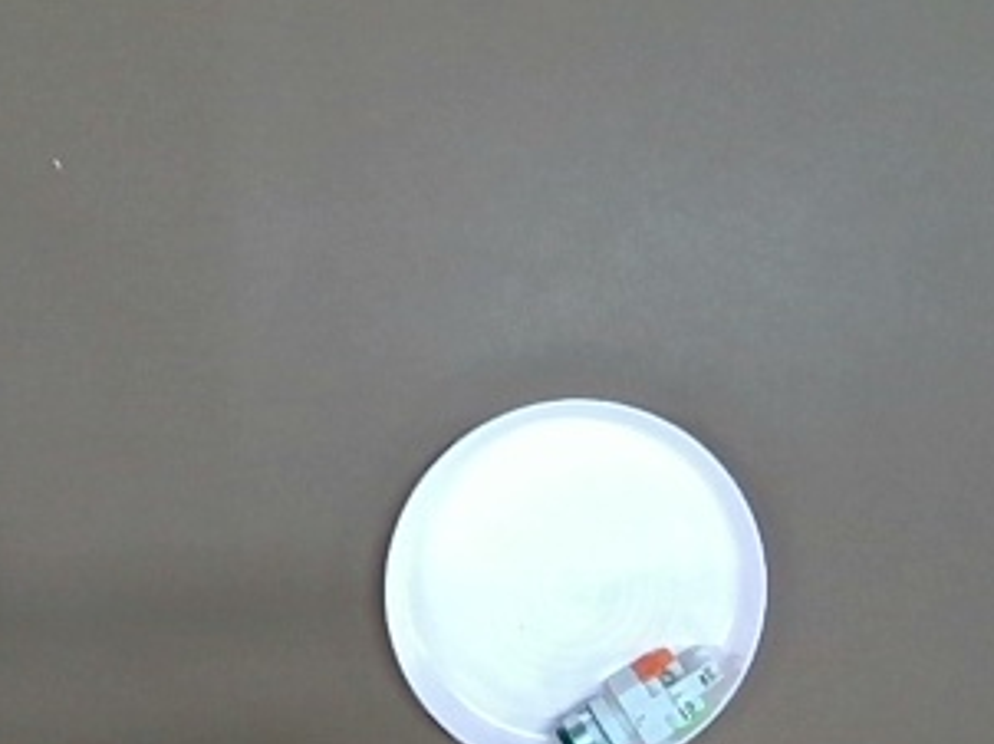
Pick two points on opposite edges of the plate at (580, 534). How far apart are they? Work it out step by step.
Actual span ~ 18.4 cm
Opposite edges: (386, 589), (765, 589)
Span in the image = 765 - 386 = 379 px
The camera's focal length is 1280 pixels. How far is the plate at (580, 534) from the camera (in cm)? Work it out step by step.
Depth = focal length * actual span / span in the image = 1280 * 18.4 / 379 = 62.1 cm
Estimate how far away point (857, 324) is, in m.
0.622
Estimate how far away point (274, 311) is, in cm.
61.9
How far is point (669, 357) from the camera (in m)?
0.622
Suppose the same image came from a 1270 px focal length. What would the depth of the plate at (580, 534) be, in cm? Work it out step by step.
Depth = focal length * actual span / span in the image = 1270 * 18.4 / 379 = 61.7 cm
